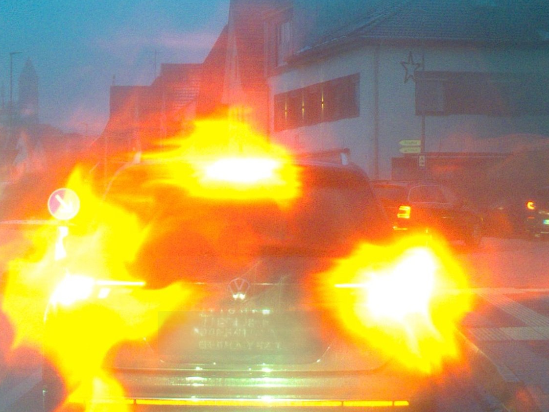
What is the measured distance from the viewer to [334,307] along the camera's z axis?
7.10 m

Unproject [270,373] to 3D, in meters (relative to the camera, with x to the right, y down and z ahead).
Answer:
(-0.02, 0.70, 7.10)

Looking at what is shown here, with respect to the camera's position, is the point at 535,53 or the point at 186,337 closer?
the point at 186,337

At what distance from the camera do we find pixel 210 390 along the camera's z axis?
705 cm

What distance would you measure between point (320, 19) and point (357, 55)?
7070mm

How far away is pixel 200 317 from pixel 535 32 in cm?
6137

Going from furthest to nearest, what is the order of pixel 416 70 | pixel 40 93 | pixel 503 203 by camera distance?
pixel 416 70, pixel 503 203, pixel 40 93

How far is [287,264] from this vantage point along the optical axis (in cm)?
712

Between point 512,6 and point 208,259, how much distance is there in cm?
6349

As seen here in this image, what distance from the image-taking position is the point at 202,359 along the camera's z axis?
7.10 metres

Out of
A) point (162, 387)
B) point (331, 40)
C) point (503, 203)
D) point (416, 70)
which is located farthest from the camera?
point (331, 40)

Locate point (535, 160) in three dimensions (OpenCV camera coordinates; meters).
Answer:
(10.40, -1.80, 67.60)

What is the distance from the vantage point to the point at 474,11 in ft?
225

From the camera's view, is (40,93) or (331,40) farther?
(331,40)

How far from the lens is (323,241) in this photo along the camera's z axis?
23.2ft

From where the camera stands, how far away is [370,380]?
711 cm

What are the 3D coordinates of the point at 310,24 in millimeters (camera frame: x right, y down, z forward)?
(1603, -8065, 75384)

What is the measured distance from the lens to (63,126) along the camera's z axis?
22.2 metres

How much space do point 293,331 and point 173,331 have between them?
1.66ft

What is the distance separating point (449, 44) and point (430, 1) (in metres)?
3.36

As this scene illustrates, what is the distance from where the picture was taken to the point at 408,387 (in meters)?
7.08

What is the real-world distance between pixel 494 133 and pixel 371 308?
60.4 m

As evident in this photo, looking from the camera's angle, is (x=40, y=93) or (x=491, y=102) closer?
(x=40, y=93)
